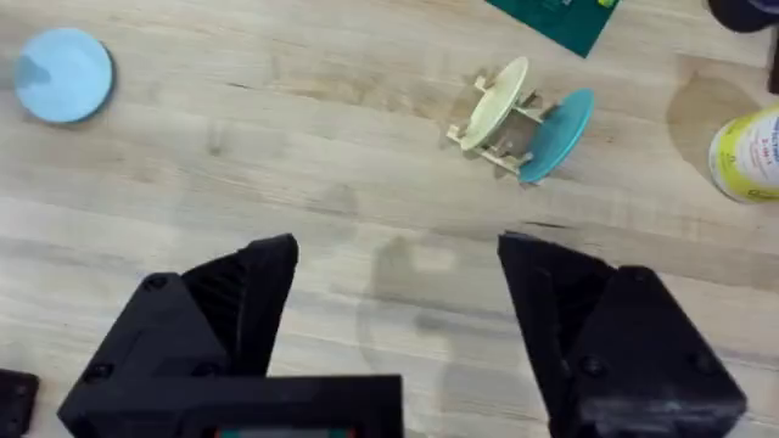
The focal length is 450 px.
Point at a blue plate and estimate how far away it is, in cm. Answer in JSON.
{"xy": [65, 74], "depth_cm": 53.7}
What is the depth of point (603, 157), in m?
0.540
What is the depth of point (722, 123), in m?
0.544
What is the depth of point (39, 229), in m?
0.527
